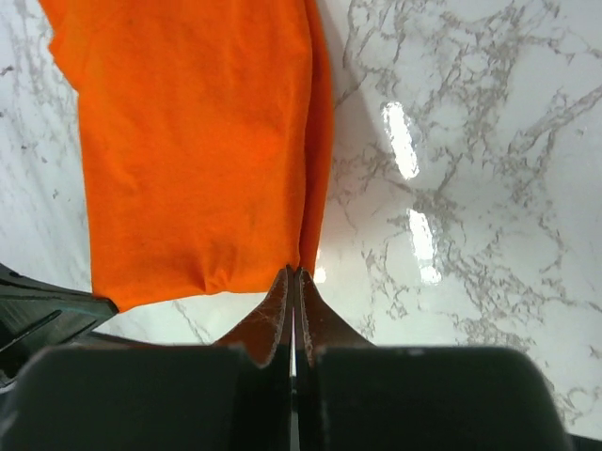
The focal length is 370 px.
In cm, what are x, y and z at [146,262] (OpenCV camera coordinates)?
(-10.8, 2.6, 26.0)

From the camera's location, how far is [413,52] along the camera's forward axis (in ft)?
0.496

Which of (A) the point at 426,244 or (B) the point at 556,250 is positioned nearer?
(B) the point at 556,250

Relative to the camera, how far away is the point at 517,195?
148mm

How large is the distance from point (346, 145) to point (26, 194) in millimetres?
447

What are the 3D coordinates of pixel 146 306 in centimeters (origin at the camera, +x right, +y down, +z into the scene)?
(-15.5, 8.1, 37.1)

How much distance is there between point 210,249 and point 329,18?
149mm

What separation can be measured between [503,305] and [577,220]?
4.9cm

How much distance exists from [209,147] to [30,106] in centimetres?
26.5

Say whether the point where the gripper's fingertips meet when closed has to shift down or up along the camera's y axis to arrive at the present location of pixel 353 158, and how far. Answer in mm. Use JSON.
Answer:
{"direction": "up", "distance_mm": 55}

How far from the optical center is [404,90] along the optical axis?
0.158m

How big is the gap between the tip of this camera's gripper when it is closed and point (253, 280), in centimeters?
6.7

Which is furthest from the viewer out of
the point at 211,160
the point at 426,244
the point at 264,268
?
the point at 211,160

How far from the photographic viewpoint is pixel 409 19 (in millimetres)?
148

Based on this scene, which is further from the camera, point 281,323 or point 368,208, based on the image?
point 368,208

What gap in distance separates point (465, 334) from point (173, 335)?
0.277 metres

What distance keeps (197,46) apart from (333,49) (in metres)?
0.082

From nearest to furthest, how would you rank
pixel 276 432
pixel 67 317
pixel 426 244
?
1. pixel 276 432
2. pixel 426 244
3. pixel 67 317

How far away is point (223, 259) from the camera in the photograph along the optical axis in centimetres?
23.1

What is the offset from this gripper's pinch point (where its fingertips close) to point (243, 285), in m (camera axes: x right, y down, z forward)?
(-0.032, 0.015, 0.072)

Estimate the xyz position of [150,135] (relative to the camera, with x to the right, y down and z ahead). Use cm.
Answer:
(-9.8, -5.9, 24.0)

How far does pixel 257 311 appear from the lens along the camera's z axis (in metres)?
0.101

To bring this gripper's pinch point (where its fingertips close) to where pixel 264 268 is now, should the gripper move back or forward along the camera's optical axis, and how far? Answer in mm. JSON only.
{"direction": "forward", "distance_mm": 50}

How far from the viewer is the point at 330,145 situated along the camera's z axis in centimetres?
17.8

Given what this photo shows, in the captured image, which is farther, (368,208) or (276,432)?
(368,208)

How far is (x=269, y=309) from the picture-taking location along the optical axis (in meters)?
0.101

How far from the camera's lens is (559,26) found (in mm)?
123
